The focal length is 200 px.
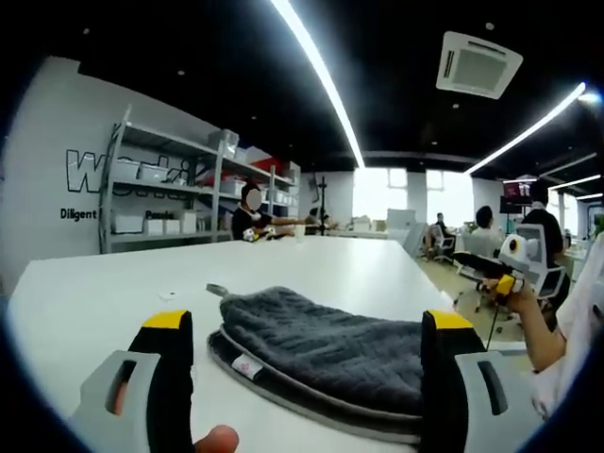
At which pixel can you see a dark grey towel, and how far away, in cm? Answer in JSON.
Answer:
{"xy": [326, 347], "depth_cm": 19.4}

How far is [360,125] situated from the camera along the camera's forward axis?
144.61 inches

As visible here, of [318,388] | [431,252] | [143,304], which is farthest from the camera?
[431,252]

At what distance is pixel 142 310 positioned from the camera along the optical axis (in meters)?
0.254

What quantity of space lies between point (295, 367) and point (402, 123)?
4221mm

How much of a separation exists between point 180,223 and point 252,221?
1.055m

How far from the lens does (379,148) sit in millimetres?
4862

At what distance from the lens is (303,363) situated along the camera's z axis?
169 mm

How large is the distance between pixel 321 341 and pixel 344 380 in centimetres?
7.1

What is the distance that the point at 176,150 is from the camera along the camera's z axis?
2130 mm

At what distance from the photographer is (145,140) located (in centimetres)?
160.0

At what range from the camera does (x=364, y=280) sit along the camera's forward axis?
568mm

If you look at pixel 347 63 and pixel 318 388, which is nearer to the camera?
pixel 318 388

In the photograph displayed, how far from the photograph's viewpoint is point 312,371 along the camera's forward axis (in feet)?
0.517

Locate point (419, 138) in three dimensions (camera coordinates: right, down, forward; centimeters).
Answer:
(260.0, -201.9, 372.1)

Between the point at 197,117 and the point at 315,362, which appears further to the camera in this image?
the point at 197,117

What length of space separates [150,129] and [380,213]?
587.2cm

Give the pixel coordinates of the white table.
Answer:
[104, 302]

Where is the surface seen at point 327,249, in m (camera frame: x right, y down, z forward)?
(0.127, 0.137, 1.188)
